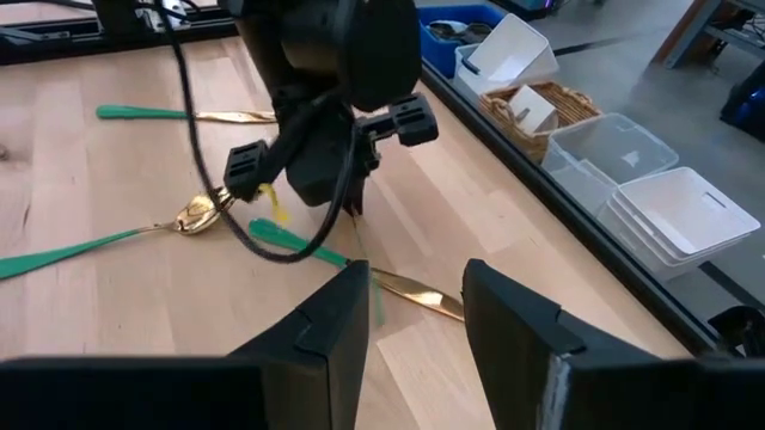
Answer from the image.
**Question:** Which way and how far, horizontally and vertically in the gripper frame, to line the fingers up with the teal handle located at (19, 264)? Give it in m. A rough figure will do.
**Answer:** left by 0.31 and down by 0.10

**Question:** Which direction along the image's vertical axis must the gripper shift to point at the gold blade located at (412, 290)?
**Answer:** down

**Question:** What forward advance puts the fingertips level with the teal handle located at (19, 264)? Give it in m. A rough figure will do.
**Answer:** 0.19

